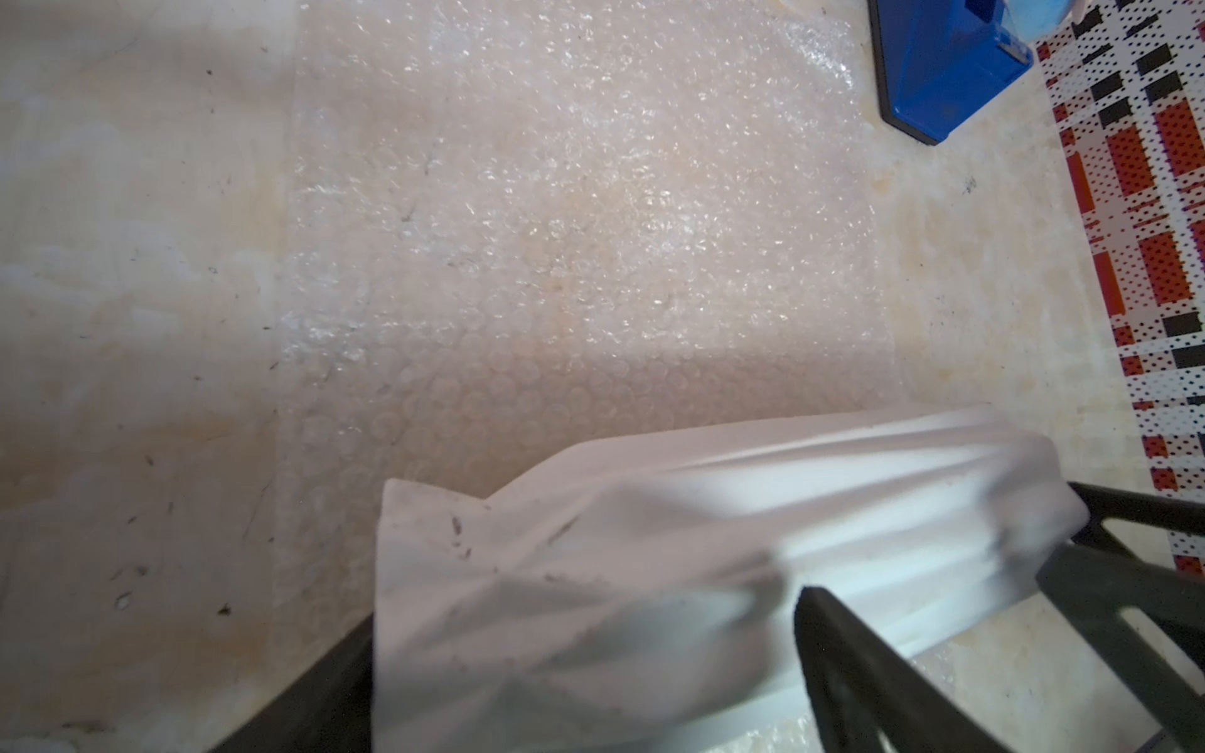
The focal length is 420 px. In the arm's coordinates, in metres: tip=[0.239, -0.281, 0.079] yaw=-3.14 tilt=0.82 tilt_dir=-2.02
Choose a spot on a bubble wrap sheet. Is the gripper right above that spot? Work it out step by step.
Bubble wrap sheet: at (583, 255)
Spot straight below the gripper: (531, 565)
Gap right in the picture ≈ 0.016 m
Gap up in the picture ≈ 0.116 m
Picture right, in the arm's axes = (cos(yaw), sin(yaw)) = (cos(-3.14), sin(-3.14)) = (-1.000, -0.002)
Picture up, in the arm's axes = (-sin(yaw), cos(yaw)) = (0.002, -1.000)
Move = gap right × picture right + gap up × picture up = 0.016 × (-1.000, -0.002) + 0.116 × (0.002, -1.000) = (-0.016, -0.116) m
Goal = tip + move = (0.239, -0.281) + (-0.016, -0.116) = (0.223, -0.397) m
Length of the move = √((-0.016)² + (-0.116)²) = 0.117 m
Lined up (within 0.02 m)? 0.117 ≥ 0.02, so no
